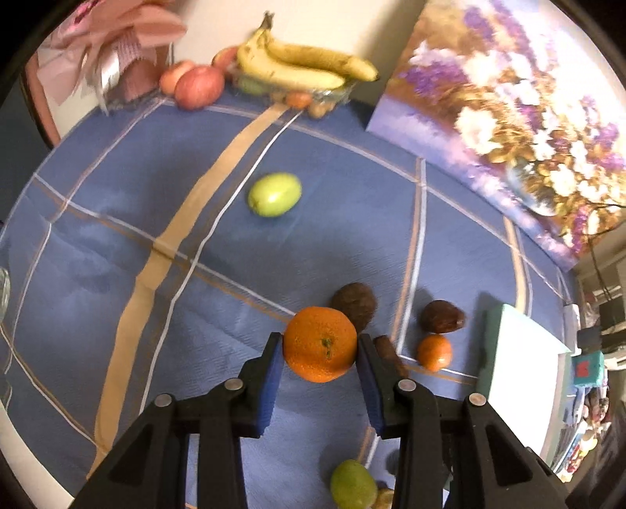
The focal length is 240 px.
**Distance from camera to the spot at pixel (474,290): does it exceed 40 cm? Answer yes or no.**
No.

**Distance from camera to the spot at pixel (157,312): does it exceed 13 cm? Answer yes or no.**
Yes.

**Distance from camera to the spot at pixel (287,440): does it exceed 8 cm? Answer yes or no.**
Yes.

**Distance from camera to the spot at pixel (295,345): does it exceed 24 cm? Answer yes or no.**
No.

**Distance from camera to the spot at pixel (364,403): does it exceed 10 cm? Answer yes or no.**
Yes.

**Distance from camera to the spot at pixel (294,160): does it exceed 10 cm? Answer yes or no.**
Yes.

